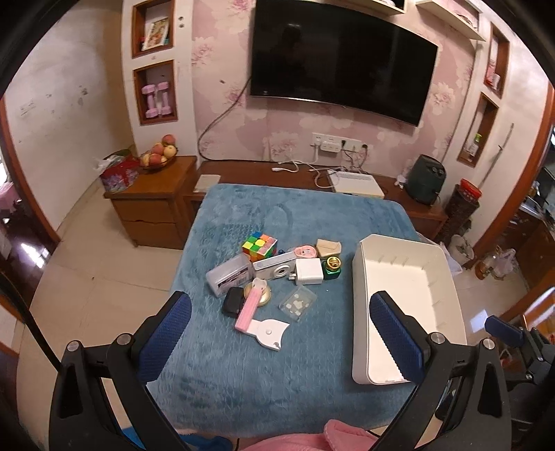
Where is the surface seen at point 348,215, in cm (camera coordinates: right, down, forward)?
(20.7, -4.7, 60.6)

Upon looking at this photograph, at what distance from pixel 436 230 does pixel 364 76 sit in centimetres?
115.7

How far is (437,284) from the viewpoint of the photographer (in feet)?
1.282

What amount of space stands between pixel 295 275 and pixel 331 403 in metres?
0.271

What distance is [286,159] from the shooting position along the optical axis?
1353 millimetres

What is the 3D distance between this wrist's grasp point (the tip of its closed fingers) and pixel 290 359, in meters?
0.283

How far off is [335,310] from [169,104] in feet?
4.325

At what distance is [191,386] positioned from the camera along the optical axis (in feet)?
0.910

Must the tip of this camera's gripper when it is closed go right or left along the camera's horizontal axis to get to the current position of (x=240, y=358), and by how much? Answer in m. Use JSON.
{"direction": "left", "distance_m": 0.067}

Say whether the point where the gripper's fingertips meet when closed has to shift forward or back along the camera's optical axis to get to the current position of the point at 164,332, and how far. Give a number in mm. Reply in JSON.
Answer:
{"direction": "back", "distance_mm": 54}

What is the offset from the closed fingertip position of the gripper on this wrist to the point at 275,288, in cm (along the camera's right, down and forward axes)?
(-0.5, 8.4, 30.3)

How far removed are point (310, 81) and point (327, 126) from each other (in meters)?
0.321

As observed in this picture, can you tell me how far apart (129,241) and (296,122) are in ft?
4.492

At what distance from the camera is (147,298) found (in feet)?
3.278

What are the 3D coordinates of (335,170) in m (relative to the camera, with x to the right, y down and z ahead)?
(0.370, -0.397, 1.305)

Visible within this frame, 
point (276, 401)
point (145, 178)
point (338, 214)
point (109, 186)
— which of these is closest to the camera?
point (276, 401)

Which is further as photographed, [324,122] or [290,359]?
[324,122]

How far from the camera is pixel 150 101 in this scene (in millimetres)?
933

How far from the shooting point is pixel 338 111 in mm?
1095

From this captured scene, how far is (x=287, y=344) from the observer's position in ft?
1.163

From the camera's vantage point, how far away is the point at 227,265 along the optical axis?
398mm

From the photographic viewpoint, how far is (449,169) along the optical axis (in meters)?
1.189

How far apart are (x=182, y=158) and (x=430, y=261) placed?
51.06 inches

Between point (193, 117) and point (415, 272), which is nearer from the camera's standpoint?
point (415, 272)

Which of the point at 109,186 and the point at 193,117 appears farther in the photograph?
the point at 193,117

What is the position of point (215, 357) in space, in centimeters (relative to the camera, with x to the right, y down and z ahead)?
(-11.2, 22.6, 32.4)

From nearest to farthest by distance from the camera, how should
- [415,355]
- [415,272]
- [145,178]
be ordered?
1. [415,355]
2. [415,272]
3. [145,178]
